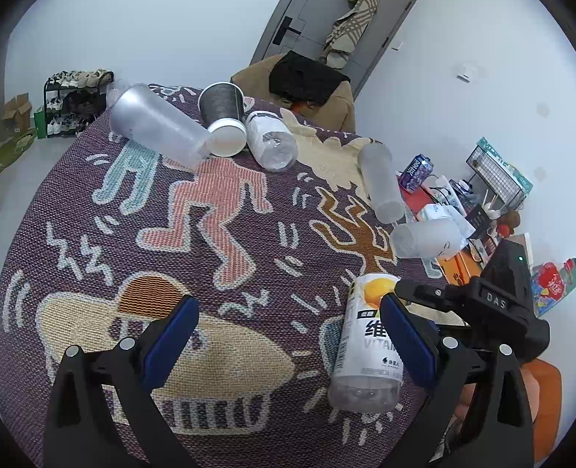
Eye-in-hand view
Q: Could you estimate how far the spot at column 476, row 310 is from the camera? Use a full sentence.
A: The distance between the lens and the spot at column 476, row 310 is 12.2 cm.
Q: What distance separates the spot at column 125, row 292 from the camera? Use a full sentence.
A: The range from the camera to the spot at column 125, row 292 is 15.4 cm.
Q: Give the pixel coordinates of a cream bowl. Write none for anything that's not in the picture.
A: none
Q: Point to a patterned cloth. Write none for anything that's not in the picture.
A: column 222, row 225
